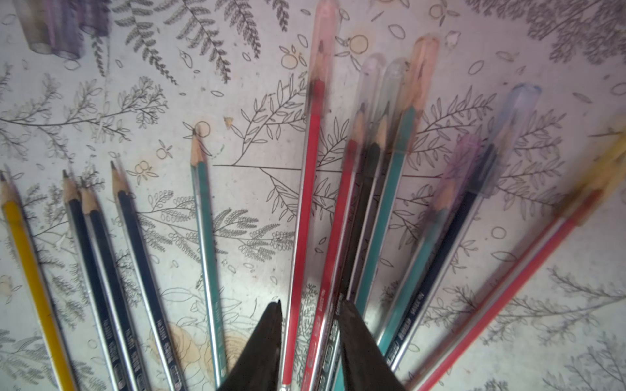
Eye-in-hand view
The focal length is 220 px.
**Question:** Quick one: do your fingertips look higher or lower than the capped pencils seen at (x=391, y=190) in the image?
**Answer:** lower

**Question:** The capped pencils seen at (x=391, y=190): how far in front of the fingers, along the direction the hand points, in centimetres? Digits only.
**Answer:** 3.1

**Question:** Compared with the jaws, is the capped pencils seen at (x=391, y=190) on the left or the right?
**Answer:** right

